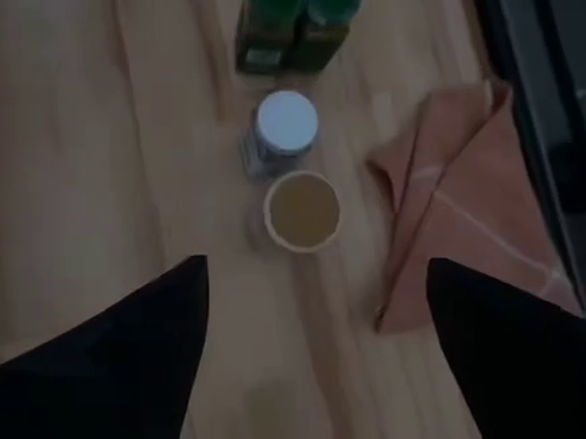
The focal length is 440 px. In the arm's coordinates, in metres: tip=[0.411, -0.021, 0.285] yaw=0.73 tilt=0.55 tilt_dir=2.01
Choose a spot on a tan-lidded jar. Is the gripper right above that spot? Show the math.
Tan-lidded jar: pixel (302, 210)
Where the gripper would land: (238, 270)
Error right in the image ≈ 0.036 m
Error up in the image ≈ 0.042 m
Image right, in the arm's axes = (cos(yaw), sin(yaw)) = (cos(0.73), sin(0.73)) = (0.745, 0.667)
Image up, in the arm's axes = (-sin(yaw), cos(yaw)) = (-0.667, 0.745)
Move = error right · image right + error up · image up = 0.036 · (0.745, 0.667) + 0.042 · (-0.667, 0.745) = (-0.001, 0.055) m
Goal = tip + move = (0.411, -0.021) + (-0.001, 0.055) = (0.410, 0.034) m
Distance to move = √((-0.001)² + 0.055²) = 0.055 m
Lined up (within 0.02 m)? 0.055 ≥ 0.02, so no
